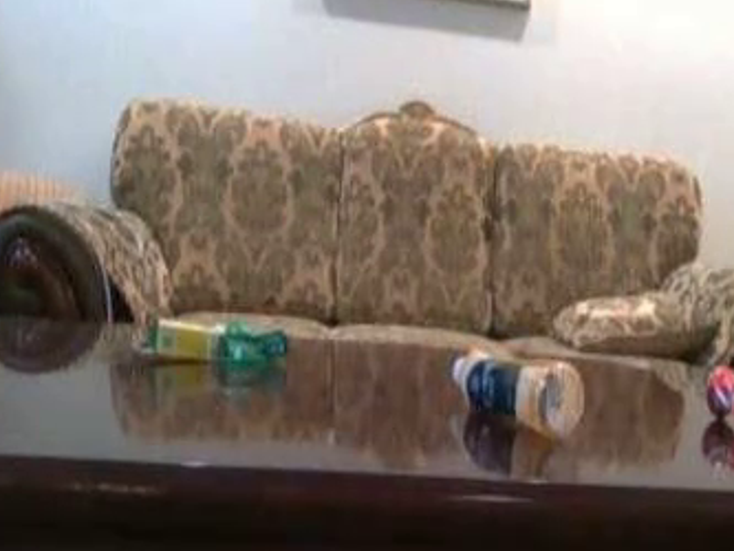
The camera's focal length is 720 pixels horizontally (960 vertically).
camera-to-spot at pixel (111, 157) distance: 252 centimetres.
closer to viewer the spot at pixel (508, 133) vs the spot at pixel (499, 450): The spot at pixel (499, 450).
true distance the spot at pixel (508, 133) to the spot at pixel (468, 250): 53 centimetres.
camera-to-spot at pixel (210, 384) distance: 94 centimetres.
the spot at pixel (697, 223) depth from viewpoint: 251 centimetres.
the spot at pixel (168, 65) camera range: 279 centimetres.
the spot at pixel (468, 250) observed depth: 249 centimetres.
